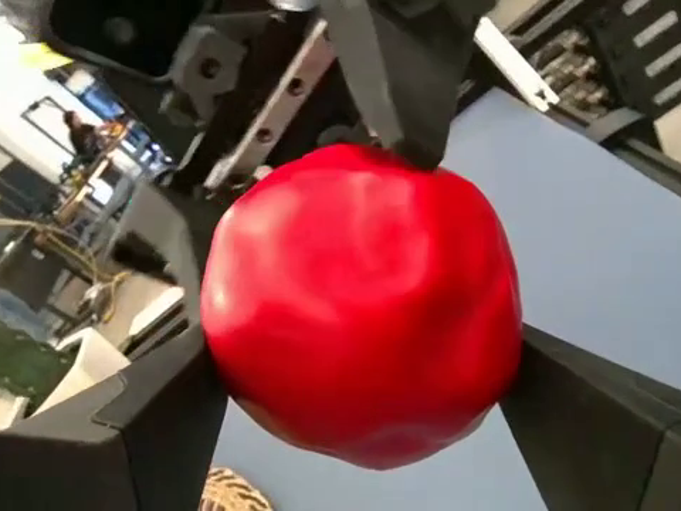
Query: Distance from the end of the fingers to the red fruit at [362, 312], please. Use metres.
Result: 0.033
